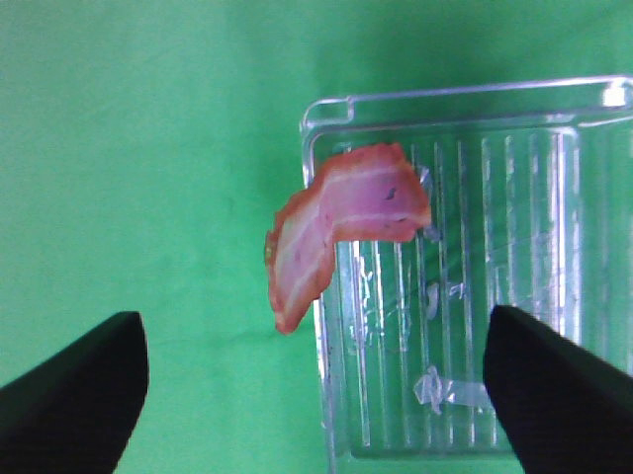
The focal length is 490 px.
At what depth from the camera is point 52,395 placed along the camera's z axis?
0.264ft

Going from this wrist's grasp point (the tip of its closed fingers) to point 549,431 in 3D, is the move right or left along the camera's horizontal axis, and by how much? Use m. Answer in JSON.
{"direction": "right", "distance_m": 0.045}

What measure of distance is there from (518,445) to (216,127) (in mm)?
192

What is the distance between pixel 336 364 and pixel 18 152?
0.654 ft

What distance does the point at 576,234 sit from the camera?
237mm

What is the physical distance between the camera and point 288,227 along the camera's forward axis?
0.16 meters

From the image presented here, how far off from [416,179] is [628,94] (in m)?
0.10

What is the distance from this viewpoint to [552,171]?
23.4 centimetres

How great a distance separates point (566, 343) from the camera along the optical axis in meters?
0.10

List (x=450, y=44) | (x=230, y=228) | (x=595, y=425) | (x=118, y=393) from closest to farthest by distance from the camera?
(x=595, y=425) → (x=118, y=393) → (x=450, y=44) → (x=230, y=228)

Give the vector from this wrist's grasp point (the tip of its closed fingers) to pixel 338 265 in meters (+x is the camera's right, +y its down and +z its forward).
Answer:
(0.012, -0.006, 0.129)

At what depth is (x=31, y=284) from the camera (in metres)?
0.27

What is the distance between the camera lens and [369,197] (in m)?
0.24

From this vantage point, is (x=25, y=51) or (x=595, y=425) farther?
(x=25, y=51)

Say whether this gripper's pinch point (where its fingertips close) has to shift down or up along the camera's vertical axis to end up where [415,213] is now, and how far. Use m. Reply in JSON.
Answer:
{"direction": "up", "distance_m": 0.032}

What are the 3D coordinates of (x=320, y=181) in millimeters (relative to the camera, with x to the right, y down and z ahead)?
(3, -14, 201)

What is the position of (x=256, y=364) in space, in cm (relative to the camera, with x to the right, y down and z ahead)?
(-3.1, 8.1, 26.3)

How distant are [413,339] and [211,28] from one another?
0.19 meters

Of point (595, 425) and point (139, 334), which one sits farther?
point (139, 334)

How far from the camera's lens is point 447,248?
244 mm

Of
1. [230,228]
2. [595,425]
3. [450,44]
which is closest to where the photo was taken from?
[595,425]

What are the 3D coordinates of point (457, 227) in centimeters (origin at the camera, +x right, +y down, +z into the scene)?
(7.1, 0.6, 24.2)

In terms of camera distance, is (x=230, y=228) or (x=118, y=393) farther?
(x=230, y=228)

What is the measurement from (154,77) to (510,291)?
207mm

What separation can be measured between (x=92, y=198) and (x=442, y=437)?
22.3cm

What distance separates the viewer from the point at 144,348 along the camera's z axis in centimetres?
11.9

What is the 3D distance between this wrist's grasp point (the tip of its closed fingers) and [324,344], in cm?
14.2
